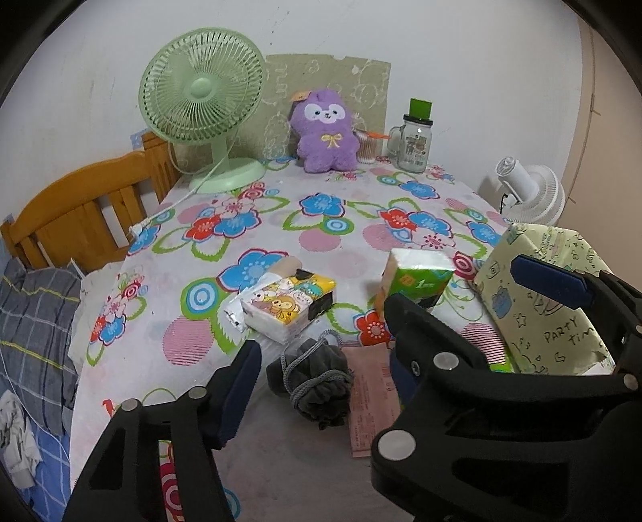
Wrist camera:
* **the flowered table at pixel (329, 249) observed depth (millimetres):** 308
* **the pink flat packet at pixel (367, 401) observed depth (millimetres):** 167
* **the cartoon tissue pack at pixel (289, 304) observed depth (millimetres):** 191
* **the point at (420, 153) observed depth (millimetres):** 502
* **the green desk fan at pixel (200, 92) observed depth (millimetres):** 261
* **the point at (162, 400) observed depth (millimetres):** 162
